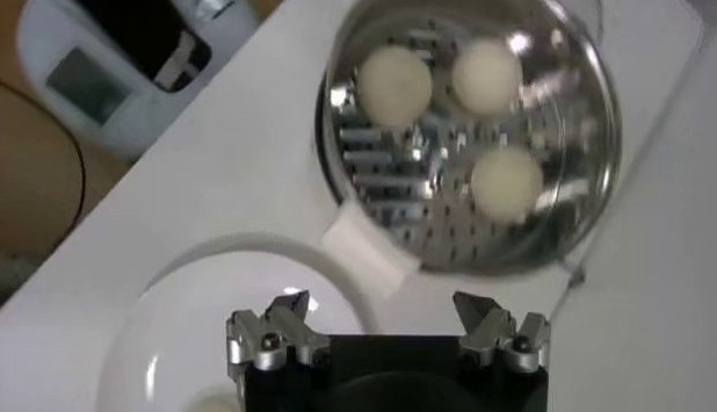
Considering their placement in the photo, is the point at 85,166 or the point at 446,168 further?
the point at 85,166

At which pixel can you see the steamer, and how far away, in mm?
(419, 192), 395 mm

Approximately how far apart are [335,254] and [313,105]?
280mm

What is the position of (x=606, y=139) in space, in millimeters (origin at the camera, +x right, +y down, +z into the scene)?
(243, -65, 372)

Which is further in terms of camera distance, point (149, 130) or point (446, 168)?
point (149, 130)

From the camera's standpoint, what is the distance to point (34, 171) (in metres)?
1.123

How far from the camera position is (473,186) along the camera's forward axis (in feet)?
1.298

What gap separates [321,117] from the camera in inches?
14.45

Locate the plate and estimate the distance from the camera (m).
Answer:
(164, 330), 0.451 m

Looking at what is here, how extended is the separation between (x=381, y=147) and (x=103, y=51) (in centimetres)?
91.7

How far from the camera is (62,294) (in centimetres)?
44.5

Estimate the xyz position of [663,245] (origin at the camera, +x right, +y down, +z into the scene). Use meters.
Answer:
(0.410, 0.053, 0.505)

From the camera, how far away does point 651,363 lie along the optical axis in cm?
41.8

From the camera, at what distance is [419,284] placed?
1.751 feet

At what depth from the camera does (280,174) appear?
51.4cm

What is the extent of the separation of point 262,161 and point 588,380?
1.638ft

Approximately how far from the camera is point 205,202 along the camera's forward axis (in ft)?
1.610

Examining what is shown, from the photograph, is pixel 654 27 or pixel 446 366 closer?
pixel 446 366

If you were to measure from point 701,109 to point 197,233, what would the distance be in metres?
0.789
